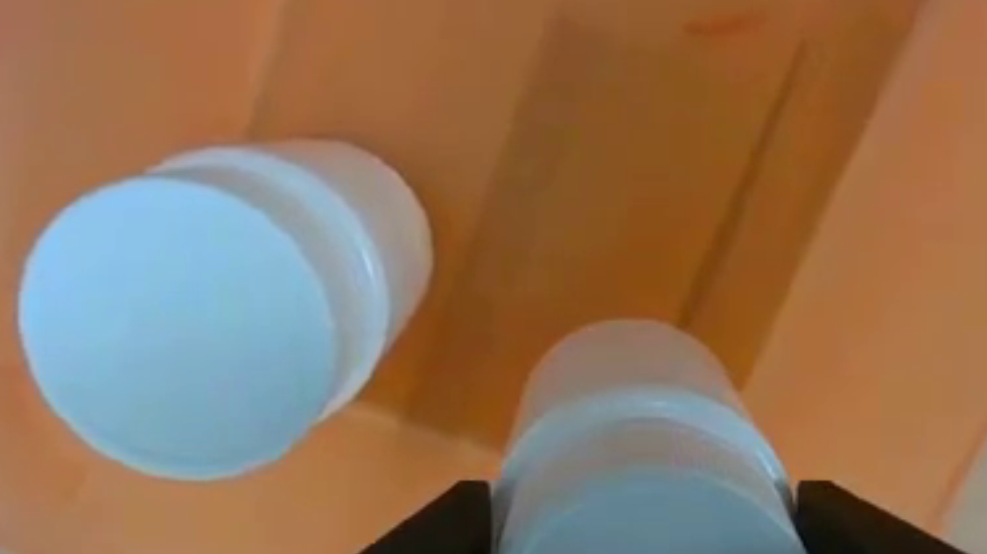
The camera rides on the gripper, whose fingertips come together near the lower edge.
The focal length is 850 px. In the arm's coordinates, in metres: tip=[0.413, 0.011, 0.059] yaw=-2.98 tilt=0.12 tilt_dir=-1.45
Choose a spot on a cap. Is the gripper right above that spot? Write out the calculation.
Cap: pixel (652, 452)
Going straight down, the gripper lands at: (663, 531)
Offset right in the image ≈ -0.003 m
Offset up in the image ≈ 0.014 m
Image right, in the arm's axes = (cos(yaw), sin(yaw)) = (cos(-2.98), sin(-2.98)) = (-0.987, -0.161)
Image up, in the arm's axes = (-sin(yaw), cos(yaw)) = (0.161, -0.987)
Move = offset right * image right + offset up * image up = -0.003 * (-0.987, -0.161) + 0.014 * (0.161, -0.987) = (0.005, -0.013) m
Target = tip + move = (0.413, 0.011) + (0.005, -0.013) = (0.418, -0.002) m
Distance to move = sqrt(0.005^2 + (-0.013)^2) = 0.014 m
Lined up (within 0.02 m)? 0.014 < 0.02, so yes
